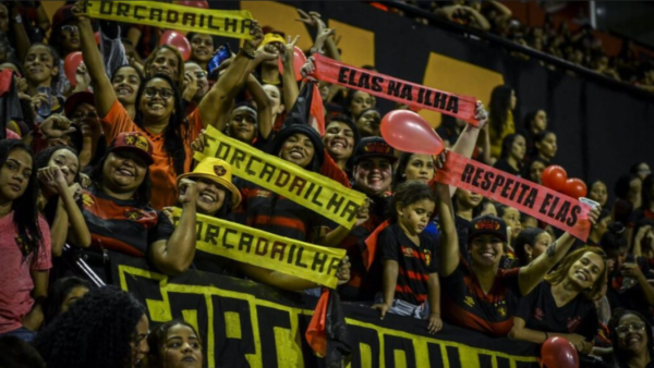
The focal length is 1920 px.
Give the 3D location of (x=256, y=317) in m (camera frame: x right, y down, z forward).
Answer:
(-0.35, 0.67, 9.71)

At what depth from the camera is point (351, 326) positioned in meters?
10.3

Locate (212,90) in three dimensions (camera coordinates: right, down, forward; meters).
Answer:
(-0.68, -0.55, 11.34)

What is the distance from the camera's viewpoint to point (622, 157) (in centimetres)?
2354

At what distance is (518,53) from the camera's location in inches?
870

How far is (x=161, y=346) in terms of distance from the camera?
824cm

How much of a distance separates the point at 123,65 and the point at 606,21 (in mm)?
19916

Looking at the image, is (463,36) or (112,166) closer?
(112,166)

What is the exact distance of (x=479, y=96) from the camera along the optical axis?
68.5 feet

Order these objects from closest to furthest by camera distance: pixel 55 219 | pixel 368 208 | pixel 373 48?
pixel 55 219 → pixel 368 208 → pixel 373 48

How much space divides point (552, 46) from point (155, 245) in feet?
50.9

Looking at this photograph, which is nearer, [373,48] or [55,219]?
[55,219]

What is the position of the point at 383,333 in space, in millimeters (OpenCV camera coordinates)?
(308, 823, 10554)

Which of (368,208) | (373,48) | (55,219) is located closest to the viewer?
(55,219)

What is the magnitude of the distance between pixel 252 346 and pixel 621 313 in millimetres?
4177

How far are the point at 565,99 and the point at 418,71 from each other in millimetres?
3106

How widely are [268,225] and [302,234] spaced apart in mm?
236

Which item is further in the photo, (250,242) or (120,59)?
(120,59)

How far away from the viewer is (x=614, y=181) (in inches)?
913

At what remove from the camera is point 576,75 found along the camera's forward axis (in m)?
23.2

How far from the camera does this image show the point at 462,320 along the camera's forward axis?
37.5ft

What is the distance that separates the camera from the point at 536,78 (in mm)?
22087

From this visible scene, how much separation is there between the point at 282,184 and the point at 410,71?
968 centimetres
